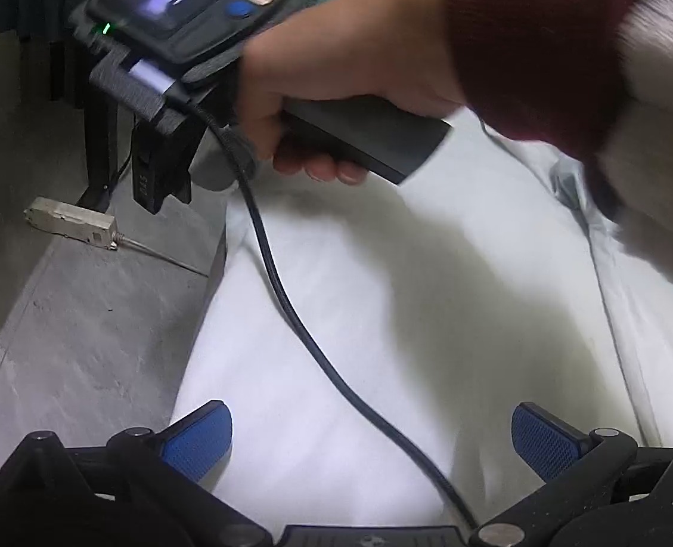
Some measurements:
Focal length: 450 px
Estimate the distance between the camera and the white garment at pixel (x=399, y=301). No need to be exact.
=> Roughly 234 mm
What's the distance to the spot at pixel (x=532, y=385) from the camera position? No need to be exact.
=> Roughly 219 mm
Check if the spot at pixel (x=663, y=288) is closer to camera than the spot at pixel (x=326, y=432). Yes or no?
=> No
Check whether the distance from the camera to the spot at pixel (x=443, y=232) is below 100 mm. Yes or no?
=> No
Camera-to-spot at pixel (x=166, y=34) range? No need to be exact.
=> Roughly 165 mm
If I'm looking through this camera, how far away is the spot at pixel (x=365, y=412)? No need to be exact.
=> Roughly 187 mm
Give the depth of the spot at pixel (x=303, y=490) relative to the camera. No need to be exact.
=> Roughly 164 mm
